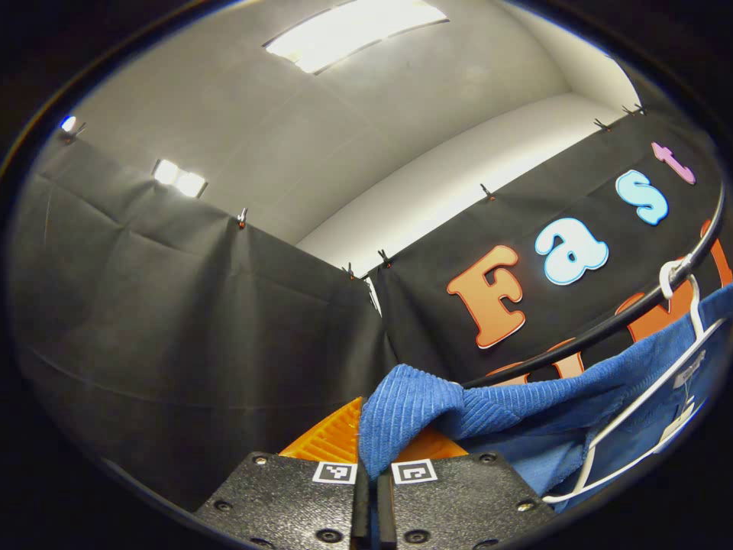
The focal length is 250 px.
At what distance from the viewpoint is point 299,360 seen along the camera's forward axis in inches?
23.89

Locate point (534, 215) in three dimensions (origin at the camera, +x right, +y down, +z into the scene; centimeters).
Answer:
(59.2, -24.1, 69.2)

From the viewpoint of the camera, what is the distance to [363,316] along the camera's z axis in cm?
97.8

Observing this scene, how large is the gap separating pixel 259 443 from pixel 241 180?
195.4cm

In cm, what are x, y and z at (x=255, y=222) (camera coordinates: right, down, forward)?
(-103.3, -55.1, 205.8)

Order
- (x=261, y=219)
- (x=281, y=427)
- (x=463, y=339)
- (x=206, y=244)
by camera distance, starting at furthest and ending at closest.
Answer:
1. (x=261, y=219)
2. (x=463, y=339)
3. (x=206, y=244)
4. (x=281, y=427)

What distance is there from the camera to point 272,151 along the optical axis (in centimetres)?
152.7

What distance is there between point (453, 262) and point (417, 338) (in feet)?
1.151

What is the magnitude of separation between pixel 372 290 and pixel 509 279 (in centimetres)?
64.9

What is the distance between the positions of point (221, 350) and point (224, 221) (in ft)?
1.535

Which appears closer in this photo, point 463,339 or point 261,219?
point 463,339

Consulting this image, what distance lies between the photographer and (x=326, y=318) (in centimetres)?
80.9

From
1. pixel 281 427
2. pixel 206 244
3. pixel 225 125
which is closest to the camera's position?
pixel 281 427

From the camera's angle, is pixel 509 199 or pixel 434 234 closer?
pixel 509 199

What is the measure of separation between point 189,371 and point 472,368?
0.765 metres

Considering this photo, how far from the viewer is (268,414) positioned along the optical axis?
16.78 inches

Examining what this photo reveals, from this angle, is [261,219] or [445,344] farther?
[261,219]

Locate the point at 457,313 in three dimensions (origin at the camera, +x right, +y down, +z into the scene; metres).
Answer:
(0.312, 0.150, 0.785)

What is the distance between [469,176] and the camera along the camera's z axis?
151.3 cm

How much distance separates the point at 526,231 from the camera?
0.700 m

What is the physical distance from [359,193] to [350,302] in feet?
5.190

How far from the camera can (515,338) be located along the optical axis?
1.994ft

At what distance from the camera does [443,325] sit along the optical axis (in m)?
0.806
